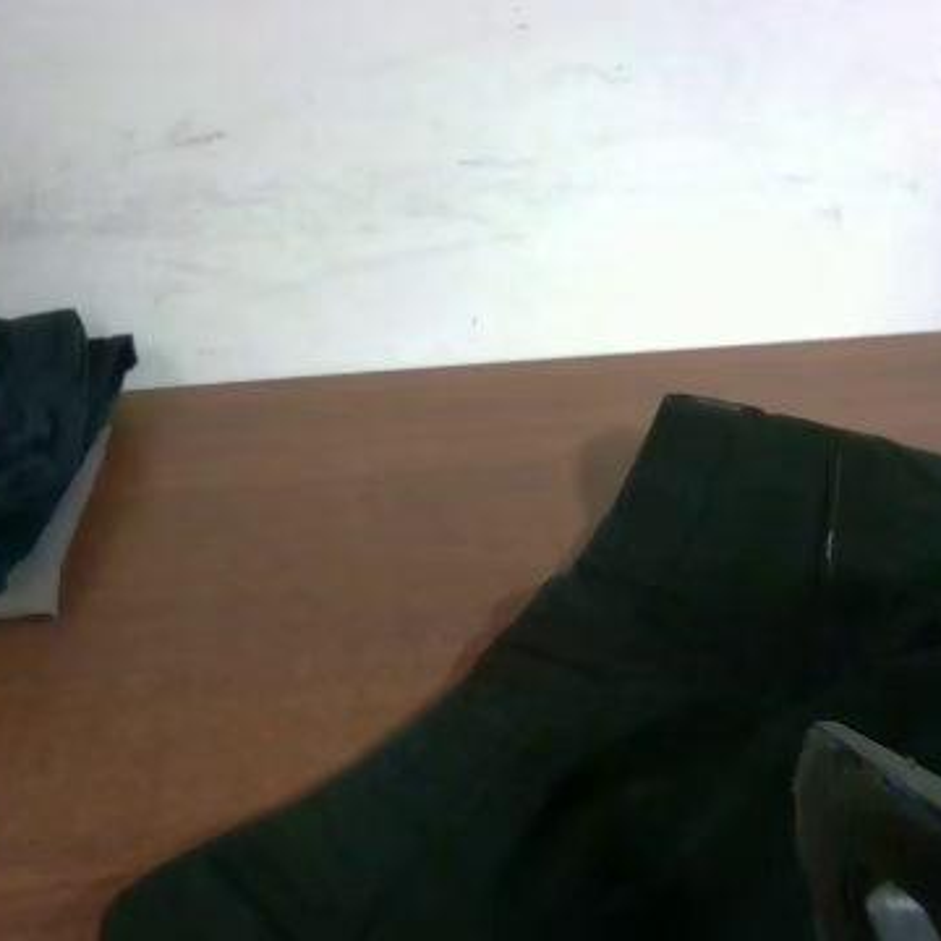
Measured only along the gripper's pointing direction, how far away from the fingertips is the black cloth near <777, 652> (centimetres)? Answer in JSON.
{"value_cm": 21.8}

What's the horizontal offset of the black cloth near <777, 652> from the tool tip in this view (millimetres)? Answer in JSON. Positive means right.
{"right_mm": 165}

